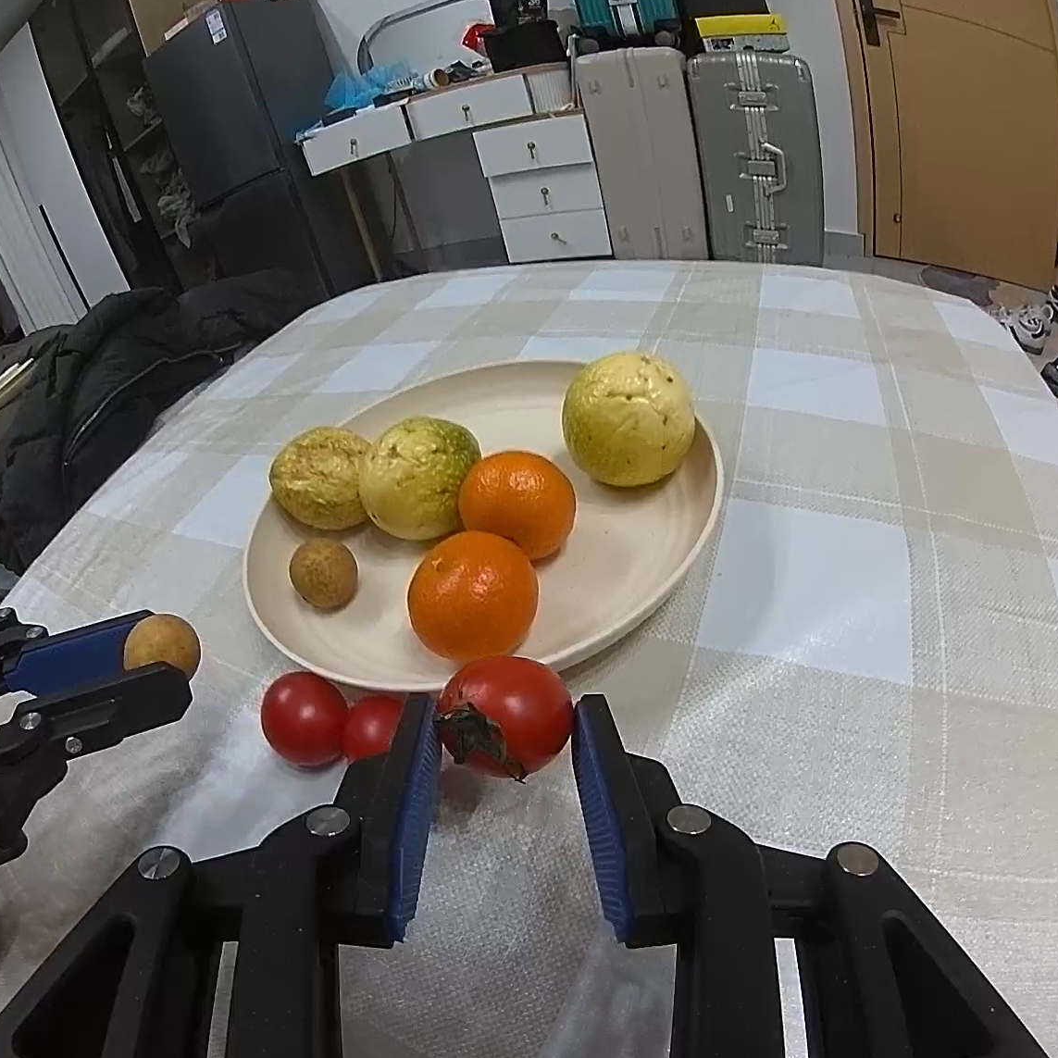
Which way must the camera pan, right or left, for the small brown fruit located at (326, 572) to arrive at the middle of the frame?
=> Left.
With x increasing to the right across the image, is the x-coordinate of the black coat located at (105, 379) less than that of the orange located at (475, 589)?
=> Yes.
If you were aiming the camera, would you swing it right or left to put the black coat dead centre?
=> Left.
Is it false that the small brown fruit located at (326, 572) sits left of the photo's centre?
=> No.
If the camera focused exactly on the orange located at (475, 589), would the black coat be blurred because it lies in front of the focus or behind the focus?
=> Behind the focus.
